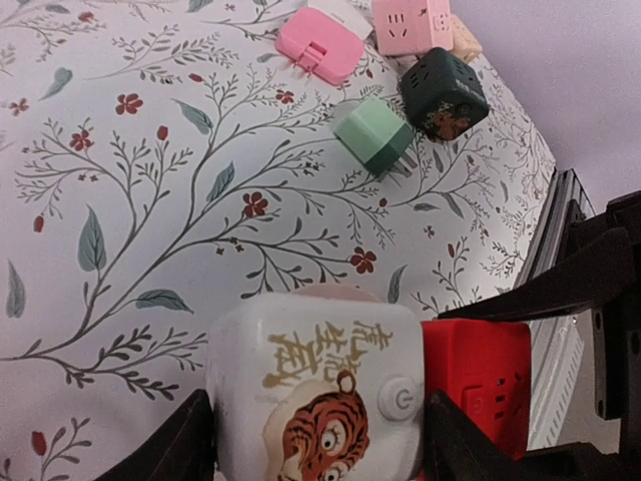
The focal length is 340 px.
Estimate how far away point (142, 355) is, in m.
0.132
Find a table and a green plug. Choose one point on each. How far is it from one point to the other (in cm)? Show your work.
Table: at (150, 150), depth ≈ 16.5 cm
Green plug: at (377, 135), depth ≈ 21.4 cm
Gap in the image plane ≈ 13.0 cm
Depth gap = 21.4 − 16.5 = 4.9 cm
Distance = √(gap in the image plane² + depth gap²) = √(13.0² + 4.9²) = 13.9 cm
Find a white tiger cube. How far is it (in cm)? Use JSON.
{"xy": [322, 386], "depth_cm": 7.8}
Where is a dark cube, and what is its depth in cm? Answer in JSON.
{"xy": [443, 92], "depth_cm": 24.2}
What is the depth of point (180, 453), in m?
0.064
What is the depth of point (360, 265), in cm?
20.4
